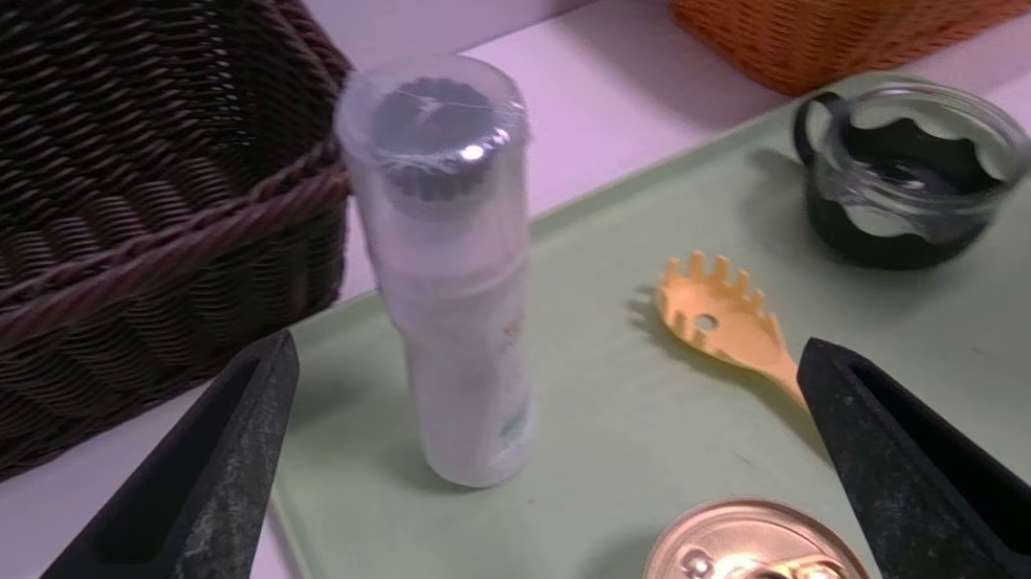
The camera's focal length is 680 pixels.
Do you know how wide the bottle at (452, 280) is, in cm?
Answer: It measures about 3.8cm.
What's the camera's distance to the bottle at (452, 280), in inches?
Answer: It's roughly 6.2in from the lens.
